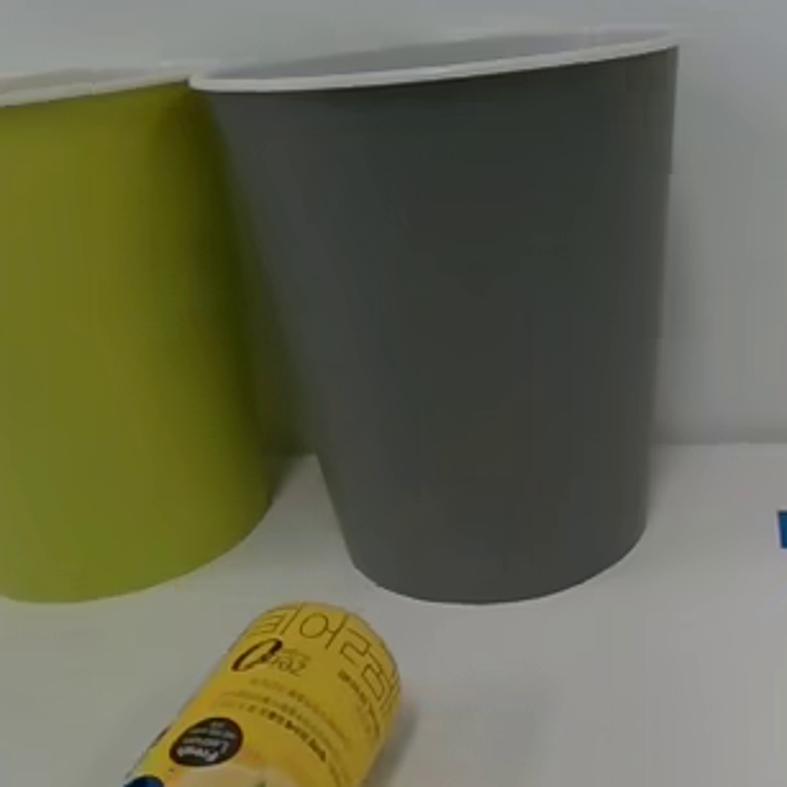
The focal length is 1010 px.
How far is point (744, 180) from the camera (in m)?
0.54
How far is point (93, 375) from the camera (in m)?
0.44
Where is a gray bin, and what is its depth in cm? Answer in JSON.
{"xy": [465, 293], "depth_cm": 37.9}
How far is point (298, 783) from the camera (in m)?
0.30
